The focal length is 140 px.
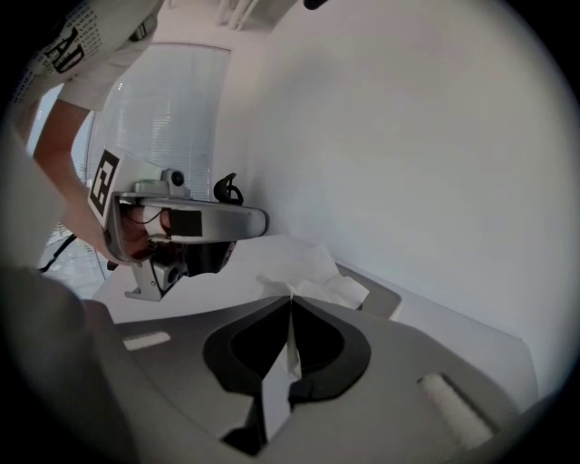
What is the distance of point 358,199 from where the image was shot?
35.0 cm

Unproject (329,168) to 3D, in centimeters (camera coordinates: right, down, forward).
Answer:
(12.4, -20.1, 41.7)

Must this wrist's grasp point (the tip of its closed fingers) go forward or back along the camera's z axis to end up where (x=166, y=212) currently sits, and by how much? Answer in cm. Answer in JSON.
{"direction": "back", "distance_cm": 2.5}

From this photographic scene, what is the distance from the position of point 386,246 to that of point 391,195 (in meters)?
0.13

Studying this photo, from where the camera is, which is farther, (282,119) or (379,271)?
(282,119)

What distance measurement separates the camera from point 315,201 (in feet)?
1.59

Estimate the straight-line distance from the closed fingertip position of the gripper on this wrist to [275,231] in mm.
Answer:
673

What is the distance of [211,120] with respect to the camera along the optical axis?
2.834 feet

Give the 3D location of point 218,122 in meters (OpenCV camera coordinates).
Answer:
(-0.614, -0.903, 0.902)

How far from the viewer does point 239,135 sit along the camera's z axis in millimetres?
1031

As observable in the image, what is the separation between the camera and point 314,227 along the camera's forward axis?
1.662 ft

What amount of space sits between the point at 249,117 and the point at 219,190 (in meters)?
0.73

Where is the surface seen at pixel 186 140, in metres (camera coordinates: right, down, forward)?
(-0.839, -0.714, 0.813)

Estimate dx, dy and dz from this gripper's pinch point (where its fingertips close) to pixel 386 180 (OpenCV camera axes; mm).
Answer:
(235, -170, 173)

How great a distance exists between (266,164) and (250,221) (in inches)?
31.36

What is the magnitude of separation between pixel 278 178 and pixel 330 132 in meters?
0.36

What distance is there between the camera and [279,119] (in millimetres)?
620

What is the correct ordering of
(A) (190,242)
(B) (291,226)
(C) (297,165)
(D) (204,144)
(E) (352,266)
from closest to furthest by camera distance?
(A) (190,242), (E) (352,266), (C) (297,165), (B) (291,226), (D) (204,144)

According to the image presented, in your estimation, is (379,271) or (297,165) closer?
(379,271)

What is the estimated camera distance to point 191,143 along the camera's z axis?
0.85m

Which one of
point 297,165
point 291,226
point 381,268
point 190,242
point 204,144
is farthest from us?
point 204,144

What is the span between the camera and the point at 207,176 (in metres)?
1.00

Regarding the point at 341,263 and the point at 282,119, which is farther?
the point at 282,119

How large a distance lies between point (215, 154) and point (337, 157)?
106.1 cm

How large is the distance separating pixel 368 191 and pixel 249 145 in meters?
1.08

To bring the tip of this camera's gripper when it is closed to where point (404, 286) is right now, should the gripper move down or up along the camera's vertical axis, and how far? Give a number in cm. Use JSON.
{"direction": "down", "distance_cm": 8.6}

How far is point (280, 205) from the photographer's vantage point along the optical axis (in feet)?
2.28
